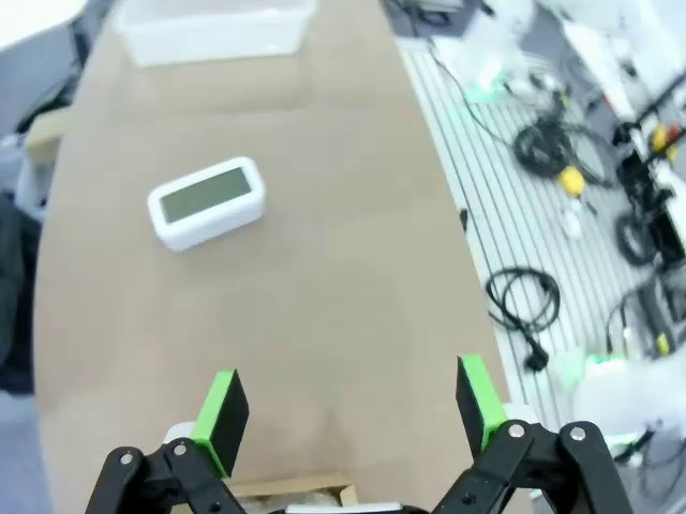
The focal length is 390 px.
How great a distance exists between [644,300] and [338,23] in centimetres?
85.7

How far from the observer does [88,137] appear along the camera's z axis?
1.624 feet

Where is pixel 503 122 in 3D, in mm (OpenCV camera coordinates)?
(370, -330, 823)

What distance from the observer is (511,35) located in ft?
2.25

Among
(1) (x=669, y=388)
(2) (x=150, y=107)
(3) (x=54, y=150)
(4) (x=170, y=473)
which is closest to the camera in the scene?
(4) (x=170, y=473)

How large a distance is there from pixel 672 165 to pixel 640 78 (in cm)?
35.3

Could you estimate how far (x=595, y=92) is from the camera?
0.88 meters

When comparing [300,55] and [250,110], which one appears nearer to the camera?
[250,110]

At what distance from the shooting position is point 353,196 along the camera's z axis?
52.1 centimetres

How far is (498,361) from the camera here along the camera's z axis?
18.34 inches

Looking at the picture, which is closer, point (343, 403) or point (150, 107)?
point (343, 403)

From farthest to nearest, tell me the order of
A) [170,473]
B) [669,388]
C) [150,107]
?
[150,107] → [669,388] → [170,473]

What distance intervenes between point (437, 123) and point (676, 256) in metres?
0.68

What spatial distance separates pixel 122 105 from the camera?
1.719 ft

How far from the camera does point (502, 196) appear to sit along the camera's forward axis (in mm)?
732

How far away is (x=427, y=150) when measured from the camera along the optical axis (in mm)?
572

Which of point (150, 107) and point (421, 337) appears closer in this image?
point (421, 337)

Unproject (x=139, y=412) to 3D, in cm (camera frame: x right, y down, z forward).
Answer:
(-23.5, 17.1, 38.0)

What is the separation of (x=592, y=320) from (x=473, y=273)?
0.36 m

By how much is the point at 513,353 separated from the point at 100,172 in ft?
2.35

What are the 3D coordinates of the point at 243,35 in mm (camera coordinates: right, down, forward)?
(-162, -363, 535)

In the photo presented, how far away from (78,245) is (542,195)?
85.4 centimetres

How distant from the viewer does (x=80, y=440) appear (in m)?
0.35
